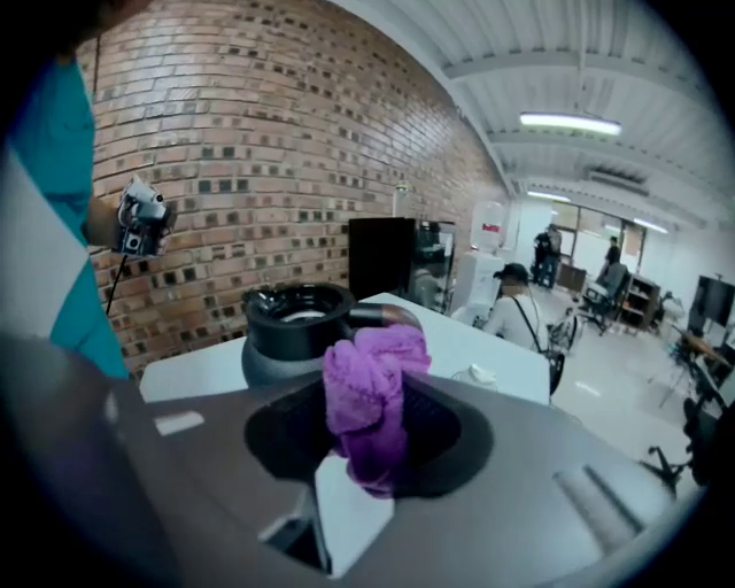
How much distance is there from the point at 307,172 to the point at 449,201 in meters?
1.404

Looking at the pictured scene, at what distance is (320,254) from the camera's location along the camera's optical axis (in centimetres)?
80.3

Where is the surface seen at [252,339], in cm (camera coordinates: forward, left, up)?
(12.5, 9.8, -4.3)

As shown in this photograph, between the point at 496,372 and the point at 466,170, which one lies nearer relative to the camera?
the point at 496,372

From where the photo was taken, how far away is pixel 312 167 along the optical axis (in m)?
0.640

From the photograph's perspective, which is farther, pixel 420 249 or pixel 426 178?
pixel 426 178

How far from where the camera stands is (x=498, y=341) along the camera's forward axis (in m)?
0.394

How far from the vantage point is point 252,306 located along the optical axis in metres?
0.130

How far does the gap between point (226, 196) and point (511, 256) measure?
5819 millimetres

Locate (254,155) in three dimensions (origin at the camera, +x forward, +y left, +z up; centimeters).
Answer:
(47.6, 42.8, 49.1)

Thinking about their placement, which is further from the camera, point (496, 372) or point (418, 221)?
point (418, 221)

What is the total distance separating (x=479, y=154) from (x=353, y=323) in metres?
2.951

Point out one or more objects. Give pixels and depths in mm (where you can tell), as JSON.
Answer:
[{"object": "kettle", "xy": [293, 332], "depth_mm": 108}, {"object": "cloth", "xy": [370, 397]}]

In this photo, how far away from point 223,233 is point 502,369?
3.027 ft

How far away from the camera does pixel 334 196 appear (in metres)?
0.757

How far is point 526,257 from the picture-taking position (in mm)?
3891

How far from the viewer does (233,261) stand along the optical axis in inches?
21.79

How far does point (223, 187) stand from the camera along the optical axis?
44.9 cm
